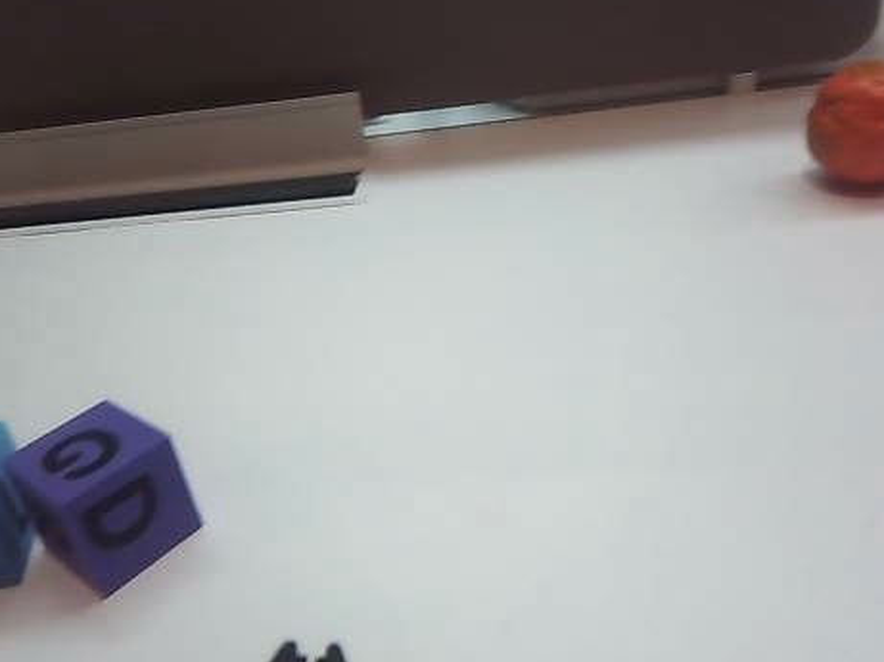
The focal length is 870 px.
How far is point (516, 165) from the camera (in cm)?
68.7
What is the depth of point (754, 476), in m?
0.358
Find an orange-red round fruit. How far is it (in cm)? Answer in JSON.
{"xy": [875, 123], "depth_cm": 52.4}
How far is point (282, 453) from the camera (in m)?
0.419
